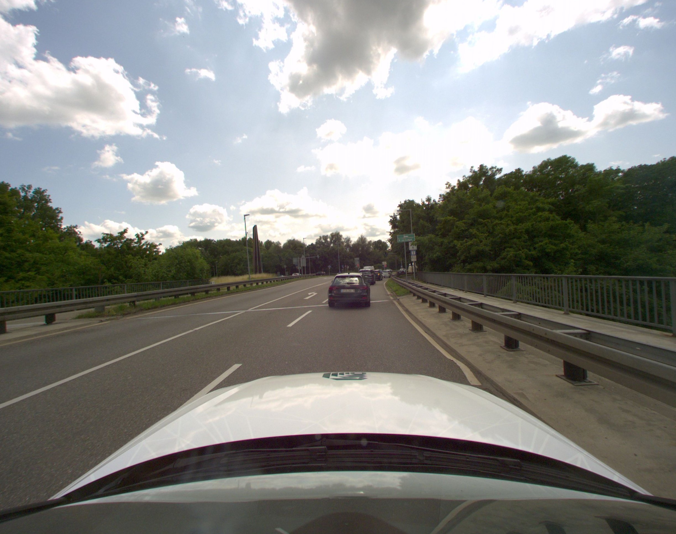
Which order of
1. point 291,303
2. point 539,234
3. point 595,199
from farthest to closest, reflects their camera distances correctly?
1. point 595,199
2. point 539,234
3. point 291,303

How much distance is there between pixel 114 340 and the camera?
6.23 meters

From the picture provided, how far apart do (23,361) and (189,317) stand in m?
4.51

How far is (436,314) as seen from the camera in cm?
817

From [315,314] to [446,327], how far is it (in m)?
4.64

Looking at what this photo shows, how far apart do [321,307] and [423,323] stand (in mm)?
5097

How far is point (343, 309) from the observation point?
35.0ft

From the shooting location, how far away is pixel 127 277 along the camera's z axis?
19.9 metres

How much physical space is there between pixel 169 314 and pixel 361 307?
7.45 meters

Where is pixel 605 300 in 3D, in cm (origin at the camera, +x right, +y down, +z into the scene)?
(578, 72, 571)

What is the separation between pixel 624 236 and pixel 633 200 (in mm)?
24549

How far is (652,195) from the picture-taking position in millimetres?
36816

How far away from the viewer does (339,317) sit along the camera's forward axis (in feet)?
28.3

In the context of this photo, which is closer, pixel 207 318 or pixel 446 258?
pixel 207 318

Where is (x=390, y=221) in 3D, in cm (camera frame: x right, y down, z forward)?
(972, -834, 4973)

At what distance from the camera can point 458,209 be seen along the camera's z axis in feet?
88.4

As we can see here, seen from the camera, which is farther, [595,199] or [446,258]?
[595,199]

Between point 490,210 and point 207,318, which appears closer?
point 207,318

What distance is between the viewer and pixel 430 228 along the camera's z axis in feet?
94.6

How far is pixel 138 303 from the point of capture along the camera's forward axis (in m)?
11.2

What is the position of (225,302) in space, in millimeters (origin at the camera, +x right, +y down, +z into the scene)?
(-5859, 1821, 13953)

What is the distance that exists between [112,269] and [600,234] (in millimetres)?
42188

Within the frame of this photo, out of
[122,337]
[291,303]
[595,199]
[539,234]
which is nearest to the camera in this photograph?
[122,337]
